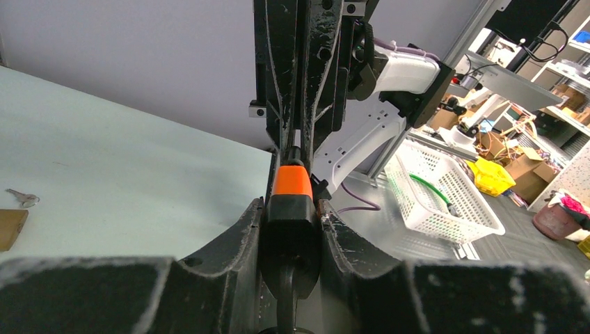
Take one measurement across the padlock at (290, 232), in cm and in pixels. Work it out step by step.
True size: about 2.0 cm
Opposite edges: (260, 232), (321, 232)
Apparent size = 321 - 260 = 61 px
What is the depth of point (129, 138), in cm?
66.0
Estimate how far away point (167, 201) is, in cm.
57.1
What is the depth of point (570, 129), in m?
3.717
